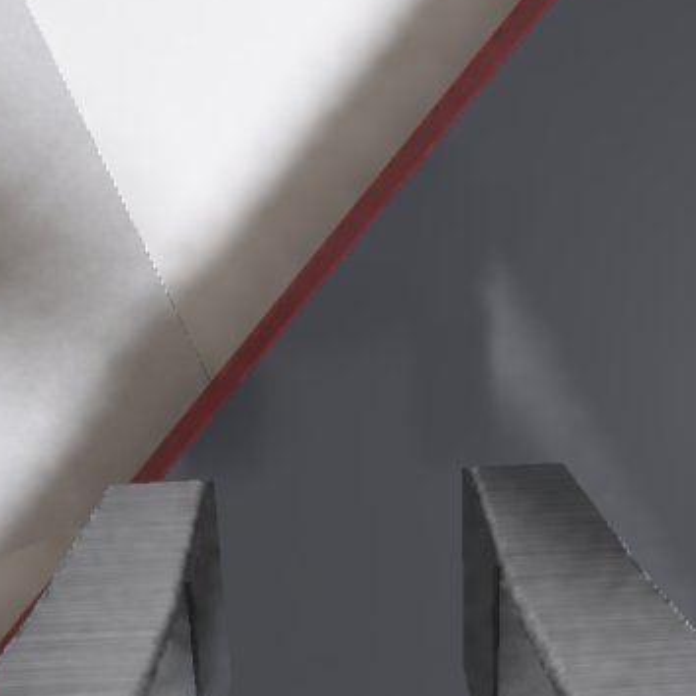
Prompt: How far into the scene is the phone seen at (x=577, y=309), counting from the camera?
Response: 125mm

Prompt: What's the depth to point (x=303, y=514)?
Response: 132mm

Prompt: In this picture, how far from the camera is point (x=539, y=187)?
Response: 120mm

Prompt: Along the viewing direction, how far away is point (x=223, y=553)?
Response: 133mm

